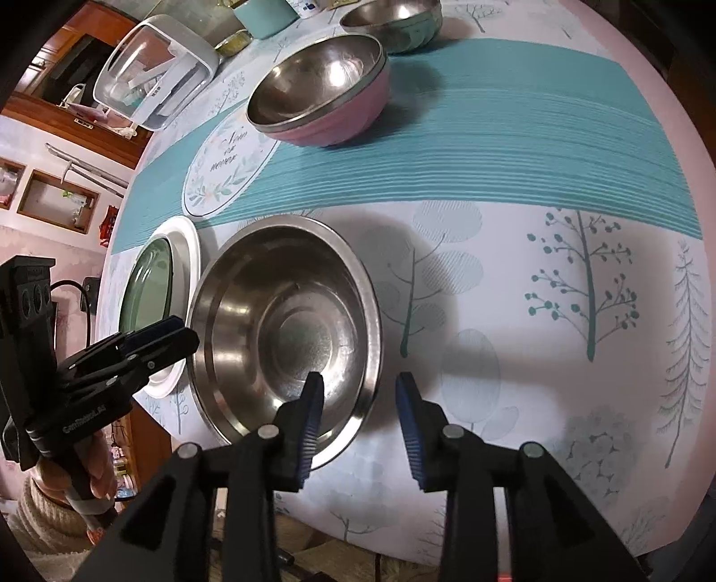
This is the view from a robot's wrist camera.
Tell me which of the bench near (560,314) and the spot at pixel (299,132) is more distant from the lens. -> The spot at pixel (299,132)
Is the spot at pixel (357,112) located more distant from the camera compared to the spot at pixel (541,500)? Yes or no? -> Yes
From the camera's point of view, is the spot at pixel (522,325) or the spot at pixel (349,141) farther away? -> The spot at pixel (349,141)
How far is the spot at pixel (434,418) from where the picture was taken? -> Roughly 88mm
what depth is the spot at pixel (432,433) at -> Roughly 80mm
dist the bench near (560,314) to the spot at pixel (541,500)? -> Roughly 113mm
